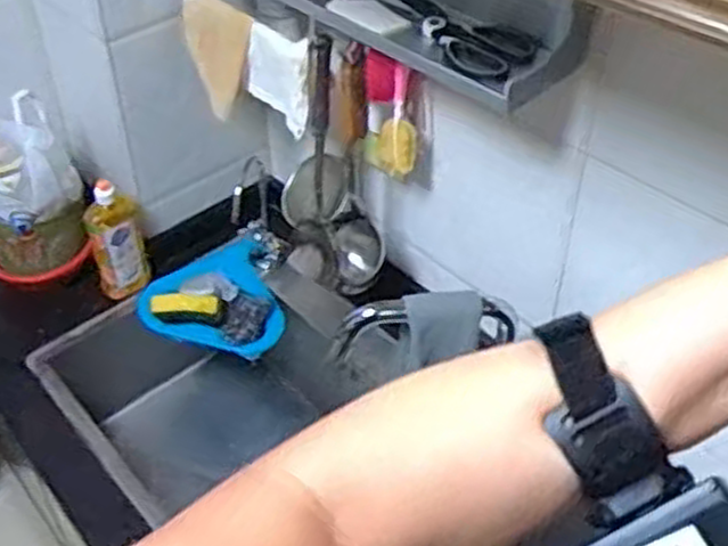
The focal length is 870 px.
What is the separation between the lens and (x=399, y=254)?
1.281m

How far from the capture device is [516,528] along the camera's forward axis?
1.183 ft

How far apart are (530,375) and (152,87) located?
1.021m

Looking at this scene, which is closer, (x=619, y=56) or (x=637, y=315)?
(x=637, y=315)

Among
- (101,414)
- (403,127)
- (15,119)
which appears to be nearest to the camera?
(403,127)

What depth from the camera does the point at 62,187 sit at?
125.6cm

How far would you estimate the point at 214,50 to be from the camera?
1126 mm

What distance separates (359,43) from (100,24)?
38.3 centimetres

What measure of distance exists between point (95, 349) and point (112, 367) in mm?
54

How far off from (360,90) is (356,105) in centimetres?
2.8

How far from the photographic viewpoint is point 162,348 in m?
1.417

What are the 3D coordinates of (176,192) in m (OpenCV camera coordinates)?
(-0.308, -0.132, 1.397)

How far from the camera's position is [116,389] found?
1407mm

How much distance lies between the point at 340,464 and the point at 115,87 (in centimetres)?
101.1

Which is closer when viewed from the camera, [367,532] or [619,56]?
[367,532]

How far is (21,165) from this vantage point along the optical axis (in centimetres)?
119.9

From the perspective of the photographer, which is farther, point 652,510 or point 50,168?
point 50,168

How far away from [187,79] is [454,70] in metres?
0.547

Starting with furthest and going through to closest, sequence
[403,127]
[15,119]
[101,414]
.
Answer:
[101,414] > [15,119] > [403,127]

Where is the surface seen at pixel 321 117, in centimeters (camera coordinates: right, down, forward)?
(-5.3, -19.4, 107.6)

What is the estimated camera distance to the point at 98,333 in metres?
1.329

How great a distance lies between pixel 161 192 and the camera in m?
1.387

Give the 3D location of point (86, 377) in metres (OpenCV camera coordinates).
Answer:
(-0.443, 0.168, 1.359)
